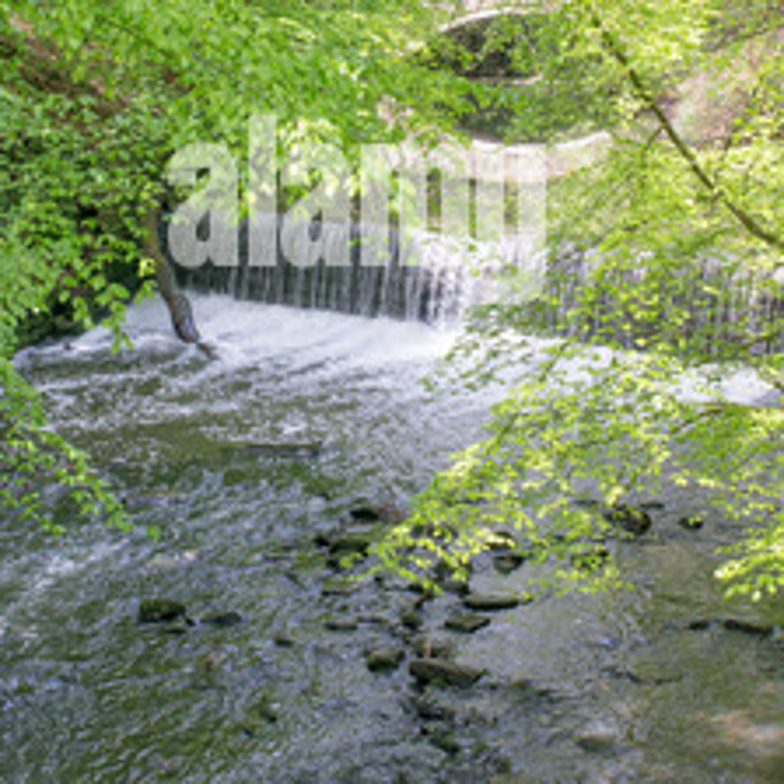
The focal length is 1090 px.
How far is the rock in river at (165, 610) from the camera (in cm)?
670.1
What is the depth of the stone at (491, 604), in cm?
684.8
